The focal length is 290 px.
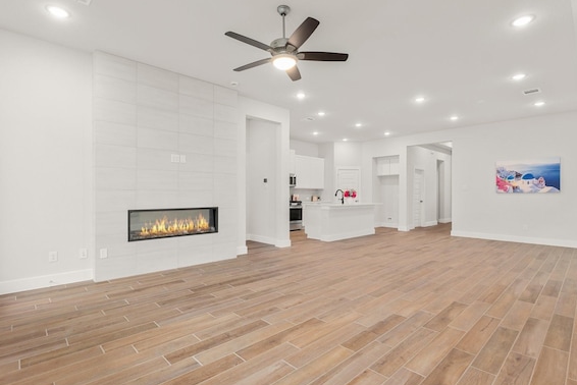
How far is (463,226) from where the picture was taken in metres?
7.96

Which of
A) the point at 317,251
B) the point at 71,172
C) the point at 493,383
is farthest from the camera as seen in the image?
the point at 317,251

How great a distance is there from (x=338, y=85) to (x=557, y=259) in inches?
196

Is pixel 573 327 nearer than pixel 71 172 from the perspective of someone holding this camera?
Yes

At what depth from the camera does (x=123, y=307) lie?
294 cm

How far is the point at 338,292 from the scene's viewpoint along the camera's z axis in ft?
11.1

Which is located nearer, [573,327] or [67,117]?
[573,327]

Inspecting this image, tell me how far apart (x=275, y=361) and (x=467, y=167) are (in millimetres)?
7851

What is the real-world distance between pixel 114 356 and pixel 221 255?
9.74ft

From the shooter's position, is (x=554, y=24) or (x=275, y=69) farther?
(x=275, y=69)

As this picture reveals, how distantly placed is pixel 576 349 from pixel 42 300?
193 inches

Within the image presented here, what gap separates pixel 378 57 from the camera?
399 centimetres

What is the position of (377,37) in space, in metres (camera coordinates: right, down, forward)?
(1.06, -1.86, 3.47)

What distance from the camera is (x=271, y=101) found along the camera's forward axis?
232 inches

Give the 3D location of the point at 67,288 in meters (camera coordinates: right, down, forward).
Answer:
(-2.68, 1.17, 3.48)

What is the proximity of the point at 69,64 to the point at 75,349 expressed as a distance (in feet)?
11.5

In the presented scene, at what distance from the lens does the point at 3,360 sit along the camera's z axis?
6.57 feet

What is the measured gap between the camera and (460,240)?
23.6 ft

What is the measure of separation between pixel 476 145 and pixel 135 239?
8254 mm

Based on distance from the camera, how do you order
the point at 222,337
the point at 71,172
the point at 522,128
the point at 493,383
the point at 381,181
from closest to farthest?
the point at 493,383
the point at 222,337
the point at 71,172
the point at 522,128
the point at 381,181

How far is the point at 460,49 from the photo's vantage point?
375 centimetres

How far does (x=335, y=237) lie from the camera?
287 inches

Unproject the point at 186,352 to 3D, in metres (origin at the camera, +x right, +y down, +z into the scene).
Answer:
(-0.75, 1.17, 2.10)
